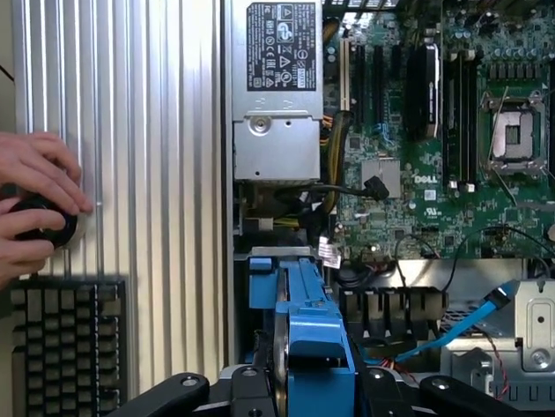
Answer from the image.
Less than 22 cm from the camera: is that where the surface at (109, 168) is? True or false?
False.

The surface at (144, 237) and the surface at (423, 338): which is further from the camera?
The surface at (144, 237).

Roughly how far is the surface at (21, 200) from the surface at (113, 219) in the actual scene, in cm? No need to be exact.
About 9 cm.

